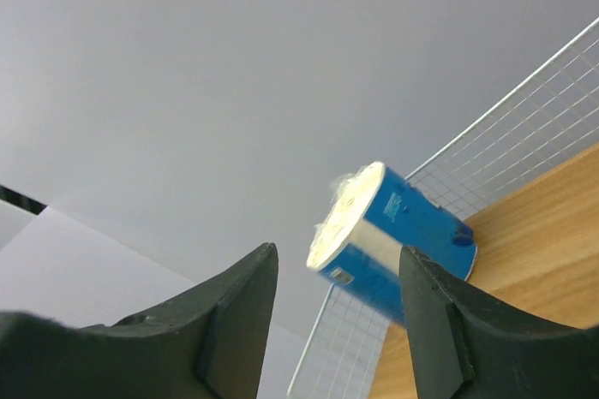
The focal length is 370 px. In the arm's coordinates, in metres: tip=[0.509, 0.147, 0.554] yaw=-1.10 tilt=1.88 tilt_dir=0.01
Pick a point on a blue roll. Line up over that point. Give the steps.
Blue roll: pixel (387, 231)
Where the gripper would land: (565, 395)
Error right in the image: about -0.013 m
Error up in the image: about 0.117 m
Image right, in the arm's axes = (cos(yaw), sin(yaw)) = (cos(-1.10), sin(-1.10)) = (0.454, -0.891)
Image up, in the arm's axes = (-sin(yaw), cos(yaw)) = (0.891, 0.454)
Move = error right * image right + error up * image up = -0.013 * (0.454, -0.891) + 0.117 * (0.891, 0.454) = (0.098, 0.065) m
New position = tip + move = (0.509, 0.147) + (0.098, 0.065) = (0.607, 0.212) m
Distance to move = sqrt(0.098^2 + 0.065^2) = 0.118 m
Lined up before moving (within 0.02 m)? 0.118 >= 0.02, so no
